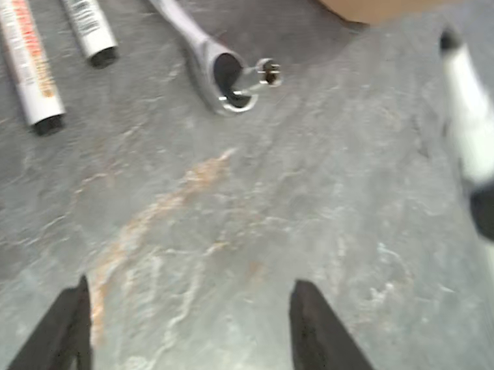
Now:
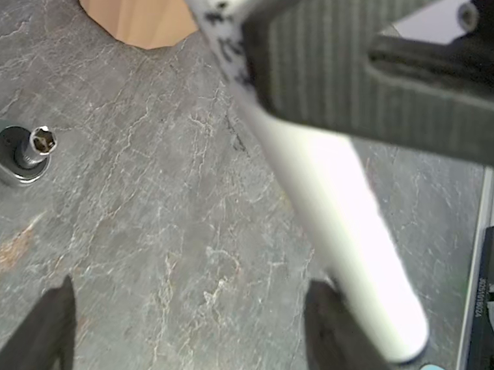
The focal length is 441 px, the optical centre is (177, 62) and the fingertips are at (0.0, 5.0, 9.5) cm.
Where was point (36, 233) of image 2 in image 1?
[227, 165]
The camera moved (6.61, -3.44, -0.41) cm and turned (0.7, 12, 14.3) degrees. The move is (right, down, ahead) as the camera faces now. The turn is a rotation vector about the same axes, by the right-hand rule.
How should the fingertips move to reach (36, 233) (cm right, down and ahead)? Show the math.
Match in image 1: (227, 165)
Lens distortion: small
Without the rotation = (227, 165) rotated by (-0.7, -12, -14.3) degrees = (160, 166)
Parallax in x = 160 − 36 = 124 px
Pixels from centre = 160 − 177 = -17 px
Depth = (focal length × move right − pixels from centre × move ahead) ÷ parallax = (441 × 6.61 − (-17) × (-0.41)) ÷ 124 = (2915.01 − 6.97) ÷ 124 = 2908.04 ÷ 124 = 23.5 cm
Right of the camera ≈ -7.6 cm
Down from the camera ≈ 8.5 cm
From the fingertips = (right, down, depth) − fingertips = (-7.6, 8.5, 23.5) − (0.0, 5.0, 9.5) = (-7.6, 3.5, 14.0) cm
Would the fingertips close on that exact spot? no
